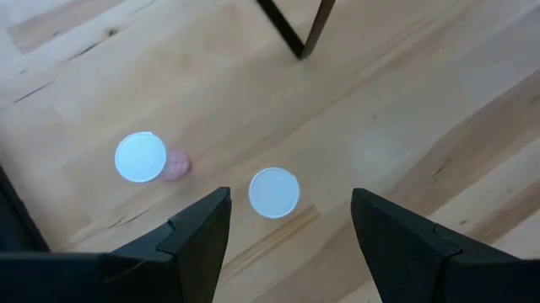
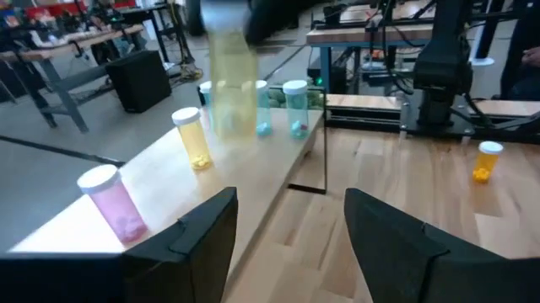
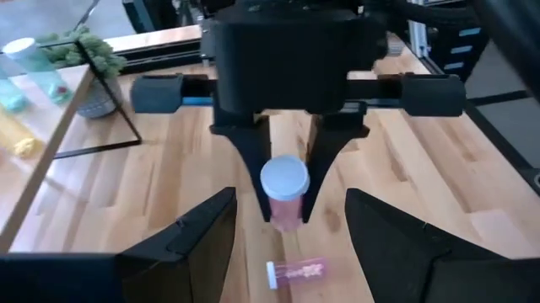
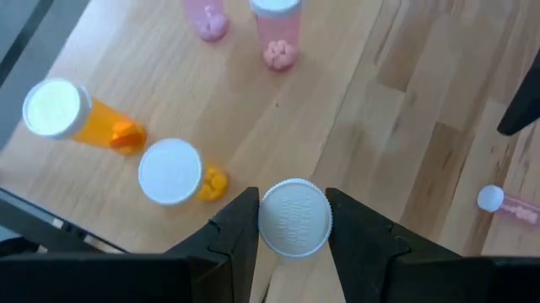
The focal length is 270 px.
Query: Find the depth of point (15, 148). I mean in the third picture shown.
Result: The depth is 24.5 cm.
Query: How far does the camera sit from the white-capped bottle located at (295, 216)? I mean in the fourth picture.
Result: About 9.3 cm from the camera.
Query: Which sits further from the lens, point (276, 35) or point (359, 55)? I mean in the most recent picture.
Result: Point (359, 55), I'd say.
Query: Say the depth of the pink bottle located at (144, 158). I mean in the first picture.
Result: Estimated at 14.1 cm.
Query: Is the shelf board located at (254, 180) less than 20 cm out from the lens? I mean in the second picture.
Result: No.
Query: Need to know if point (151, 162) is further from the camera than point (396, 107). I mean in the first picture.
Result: No.
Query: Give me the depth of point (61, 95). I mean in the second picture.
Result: Approximately 271.4 cm.
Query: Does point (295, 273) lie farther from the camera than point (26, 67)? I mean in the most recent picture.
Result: No.
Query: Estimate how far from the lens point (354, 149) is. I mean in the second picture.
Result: Roughly 54.1 cm.
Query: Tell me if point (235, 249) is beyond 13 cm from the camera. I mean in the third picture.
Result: Yes.
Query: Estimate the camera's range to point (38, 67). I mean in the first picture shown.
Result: Estimated at 20.5 cm.
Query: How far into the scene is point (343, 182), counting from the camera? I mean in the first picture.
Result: I'd say 20.8 cm.
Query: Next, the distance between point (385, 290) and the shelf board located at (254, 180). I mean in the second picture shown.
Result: 19.3 cm or so.
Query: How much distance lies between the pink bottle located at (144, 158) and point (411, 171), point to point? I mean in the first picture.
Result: About 18.8 cm, straight-line.
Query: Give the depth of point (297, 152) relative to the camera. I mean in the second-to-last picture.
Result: 40.8 cm.
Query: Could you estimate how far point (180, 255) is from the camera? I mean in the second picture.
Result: Roughly 5.7 cm from the viewpoint.
